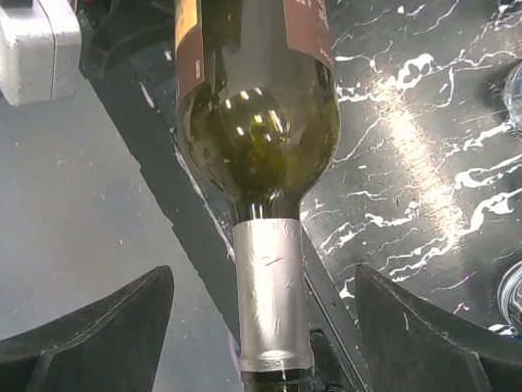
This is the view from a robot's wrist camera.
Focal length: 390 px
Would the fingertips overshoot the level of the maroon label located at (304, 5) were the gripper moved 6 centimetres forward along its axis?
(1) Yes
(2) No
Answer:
(2) No
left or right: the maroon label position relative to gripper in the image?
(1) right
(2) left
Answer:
(1) right
